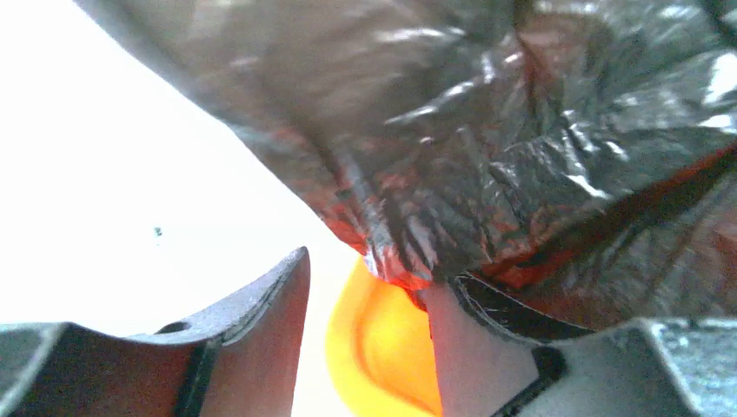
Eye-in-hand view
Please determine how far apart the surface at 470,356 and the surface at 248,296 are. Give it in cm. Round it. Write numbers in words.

Five centimetres.

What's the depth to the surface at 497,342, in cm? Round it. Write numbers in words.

Six centimetres.

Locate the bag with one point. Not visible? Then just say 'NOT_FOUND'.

487,156

